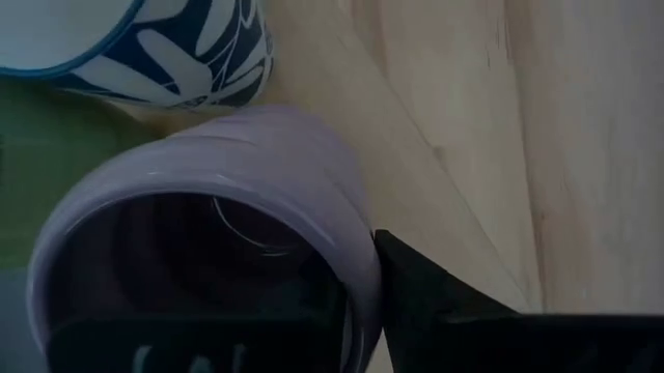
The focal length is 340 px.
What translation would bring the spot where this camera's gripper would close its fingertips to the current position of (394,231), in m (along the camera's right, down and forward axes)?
(0.023, 0.004, 0.073)

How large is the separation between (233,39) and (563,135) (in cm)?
29.7

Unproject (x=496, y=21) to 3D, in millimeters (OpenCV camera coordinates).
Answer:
(149, -155, 306)

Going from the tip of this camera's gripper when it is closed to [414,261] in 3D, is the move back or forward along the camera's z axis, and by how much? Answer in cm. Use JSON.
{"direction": "back", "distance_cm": 2.8}

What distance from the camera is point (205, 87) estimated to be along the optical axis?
0.456 feet

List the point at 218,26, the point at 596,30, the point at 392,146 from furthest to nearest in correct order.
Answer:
the point at 596,30, the point at 392,146, the point at 218,26

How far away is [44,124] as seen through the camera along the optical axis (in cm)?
11.8

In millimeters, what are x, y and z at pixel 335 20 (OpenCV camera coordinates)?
(1, -94, 185)

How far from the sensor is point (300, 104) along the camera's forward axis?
189 mm

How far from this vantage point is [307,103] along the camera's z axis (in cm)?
18.9

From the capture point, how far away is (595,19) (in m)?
0.291

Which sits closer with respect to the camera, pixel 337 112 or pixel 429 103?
pixel 337 112

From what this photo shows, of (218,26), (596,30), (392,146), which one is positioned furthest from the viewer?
(596,30)

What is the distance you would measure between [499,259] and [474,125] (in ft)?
0.566

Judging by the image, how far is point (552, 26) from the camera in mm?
298

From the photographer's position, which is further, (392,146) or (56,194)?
(392,146)

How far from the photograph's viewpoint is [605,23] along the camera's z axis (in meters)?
0.290

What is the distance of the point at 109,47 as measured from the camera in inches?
3.59

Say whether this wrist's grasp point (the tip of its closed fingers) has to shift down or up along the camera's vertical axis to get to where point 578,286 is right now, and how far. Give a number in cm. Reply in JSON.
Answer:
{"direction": "down", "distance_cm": 6.8}

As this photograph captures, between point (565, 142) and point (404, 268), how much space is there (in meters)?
0.299

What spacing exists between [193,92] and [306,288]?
105 mm

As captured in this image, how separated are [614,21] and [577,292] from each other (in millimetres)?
241

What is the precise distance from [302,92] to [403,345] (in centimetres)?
14.8

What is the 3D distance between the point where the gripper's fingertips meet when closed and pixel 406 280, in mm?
37

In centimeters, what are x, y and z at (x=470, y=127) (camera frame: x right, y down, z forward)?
(12.7, -5.8, 31.2)

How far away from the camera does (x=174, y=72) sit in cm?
11.7

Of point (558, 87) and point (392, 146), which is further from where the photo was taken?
point (558, 87)
